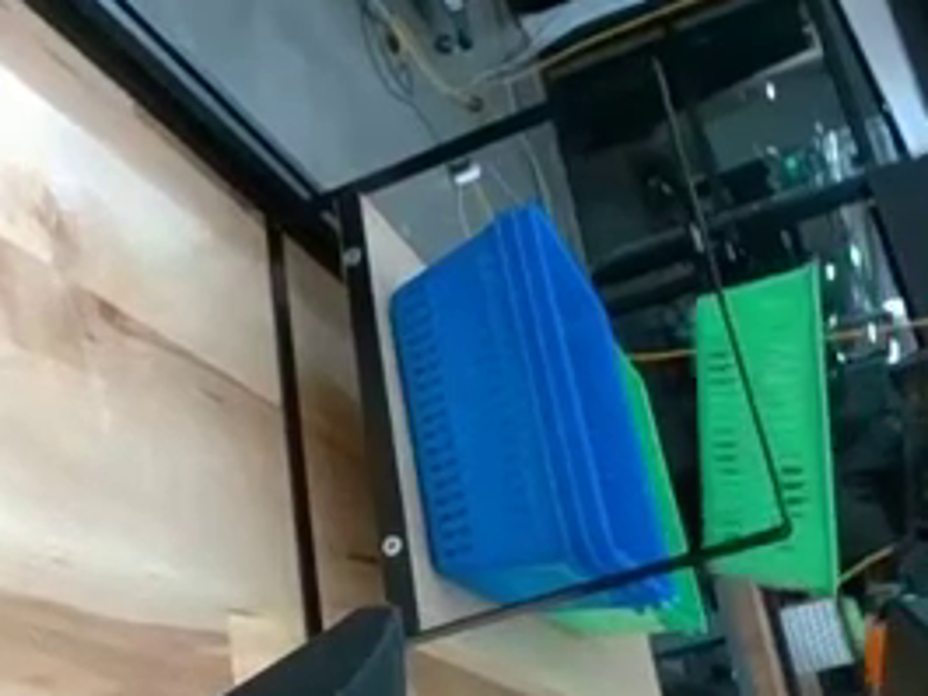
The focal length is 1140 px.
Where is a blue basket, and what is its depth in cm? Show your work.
Location: (541, 512)
Edges: (469, 243), (558, 585)
Apparent span = sqrt((558 - 469)**2 + (585 - 243)**2) = 353 px
Actual span ~ 13.9 cm
Distance from the camera = focal length * actual span / apparent span = 1140 * 13.9 / 353 = 44.9 cm
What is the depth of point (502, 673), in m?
0.499
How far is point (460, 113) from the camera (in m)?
4.633
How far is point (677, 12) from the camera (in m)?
4.579
